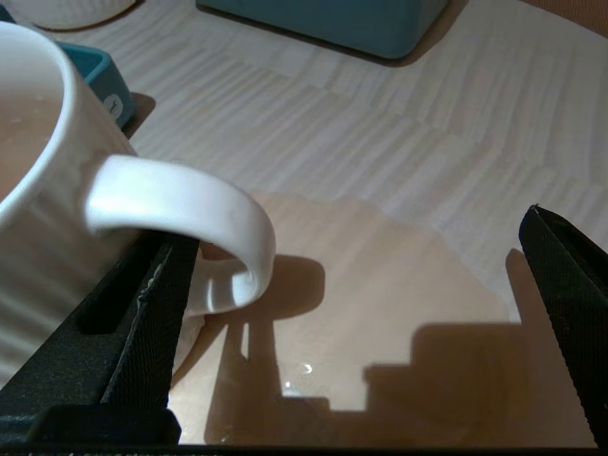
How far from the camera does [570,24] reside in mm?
225

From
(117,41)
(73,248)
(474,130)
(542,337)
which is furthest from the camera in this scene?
(117,41)

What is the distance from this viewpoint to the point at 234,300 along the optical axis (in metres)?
0.128

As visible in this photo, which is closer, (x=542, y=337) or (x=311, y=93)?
(x=542, y=337)

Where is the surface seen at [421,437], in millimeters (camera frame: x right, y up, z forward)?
(38, -69, 129)

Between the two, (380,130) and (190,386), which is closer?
(190,386)

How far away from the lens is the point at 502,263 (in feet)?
0.507

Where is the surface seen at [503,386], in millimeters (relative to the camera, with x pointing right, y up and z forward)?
(68, -54, 133)

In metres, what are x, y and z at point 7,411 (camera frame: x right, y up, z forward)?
(-0.045, -0.028, 0.064)

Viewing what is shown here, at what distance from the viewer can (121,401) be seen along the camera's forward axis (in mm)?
71

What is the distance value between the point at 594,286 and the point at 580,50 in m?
0.194

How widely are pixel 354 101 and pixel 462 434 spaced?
0.528 ft

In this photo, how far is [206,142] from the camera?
21.2cm

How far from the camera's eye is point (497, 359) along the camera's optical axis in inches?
5.41

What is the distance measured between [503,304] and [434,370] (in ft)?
0.121

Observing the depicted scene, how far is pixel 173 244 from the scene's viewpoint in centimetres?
9.7

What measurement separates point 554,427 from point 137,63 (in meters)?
0.283

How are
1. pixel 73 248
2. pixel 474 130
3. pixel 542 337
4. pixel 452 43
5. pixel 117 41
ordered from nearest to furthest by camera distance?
pixel 73 248 → pixel 542 337 → pixel 474 130 → pixel 452 43 → pixel 117 41

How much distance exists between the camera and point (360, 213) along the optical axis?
0.576ft

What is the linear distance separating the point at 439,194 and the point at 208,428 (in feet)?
0.422

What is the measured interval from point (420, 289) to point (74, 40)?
280 millimetres

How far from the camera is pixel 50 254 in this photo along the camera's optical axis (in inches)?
3.37

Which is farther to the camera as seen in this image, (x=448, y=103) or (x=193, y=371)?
(x=448, y=103)
